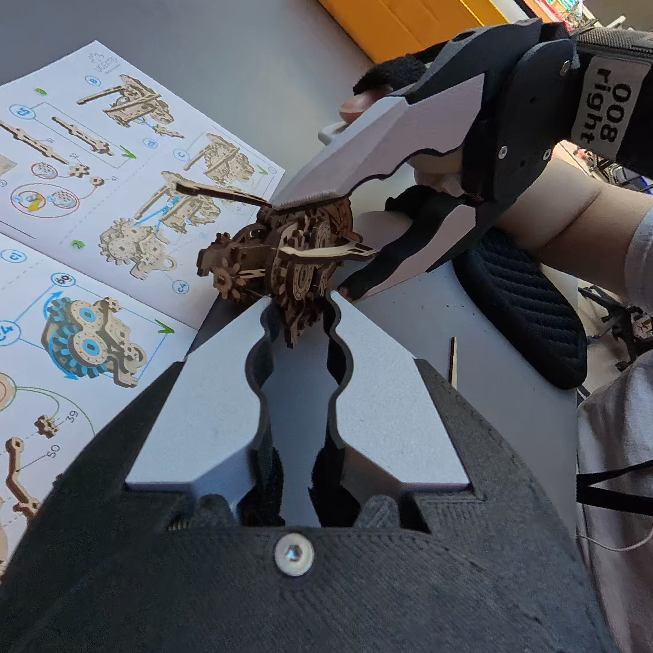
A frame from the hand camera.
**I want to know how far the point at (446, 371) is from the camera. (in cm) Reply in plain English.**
The camera is separated from the point at (446, 371) by 25.5 centimeters.

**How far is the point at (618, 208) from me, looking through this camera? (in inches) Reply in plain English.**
The z-distance from the camera to the point at (618, 208) is 14.3 inches.

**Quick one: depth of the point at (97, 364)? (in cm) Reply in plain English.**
From the lens, the point at (97, 364) is about 12.8 centimeters away.

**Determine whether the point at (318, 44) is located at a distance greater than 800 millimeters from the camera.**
no

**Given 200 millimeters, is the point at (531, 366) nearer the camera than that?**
no

